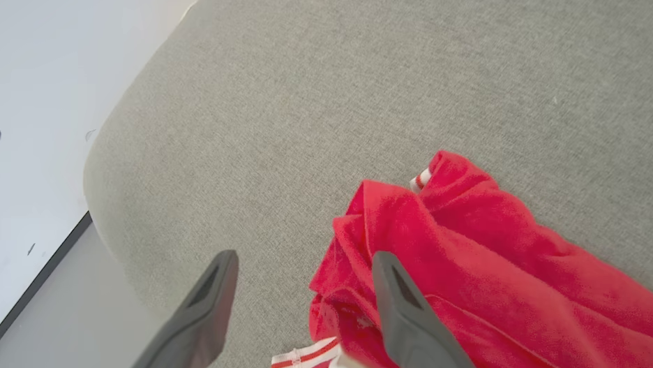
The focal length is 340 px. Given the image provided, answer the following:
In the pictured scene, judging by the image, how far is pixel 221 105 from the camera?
31.4 cm

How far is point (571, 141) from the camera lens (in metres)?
0.187

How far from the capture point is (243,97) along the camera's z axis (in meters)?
0.306

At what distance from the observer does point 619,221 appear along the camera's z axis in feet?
0.543

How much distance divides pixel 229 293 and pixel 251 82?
0.251 m

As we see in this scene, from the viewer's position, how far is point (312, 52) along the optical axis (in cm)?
29.4

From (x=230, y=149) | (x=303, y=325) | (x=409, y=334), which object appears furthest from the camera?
(x=230, y=149)

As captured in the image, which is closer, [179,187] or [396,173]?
[396,173]

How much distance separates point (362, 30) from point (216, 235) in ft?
0.653

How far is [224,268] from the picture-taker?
95 mm

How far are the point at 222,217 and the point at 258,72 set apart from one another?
0.442ft

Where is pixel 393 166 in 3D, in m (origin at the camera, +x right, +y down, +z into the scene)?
(0.042, -0.011, 0.220)

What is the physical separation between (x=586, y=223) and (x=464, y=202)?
5.9 centimetres

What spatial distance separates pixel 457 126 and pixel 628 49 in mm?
97

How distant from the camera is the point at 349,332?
149mm

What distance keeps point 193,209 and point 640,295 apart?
0.914 ft

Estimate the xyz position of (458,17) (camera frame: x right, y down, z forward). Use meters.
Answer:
(0.091, -0.115, 0.250)

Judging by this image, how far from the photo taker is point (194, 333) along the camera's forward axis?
0.075 meters

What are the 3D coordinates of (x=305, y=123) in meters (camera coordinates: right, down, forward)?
(-0.016, -0.045, 0.265)

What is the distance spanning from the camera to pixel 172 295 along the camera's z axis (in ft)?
0.875

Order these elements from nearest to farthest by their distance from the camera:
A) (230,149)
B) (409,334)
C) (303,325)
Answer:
1. (409,334)
2. (303,325)
3. (230,149)

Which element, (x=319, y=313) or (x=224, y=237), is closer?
(x=319, y=313)

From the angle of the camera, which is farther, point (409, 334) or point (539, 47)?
point (539, 47)
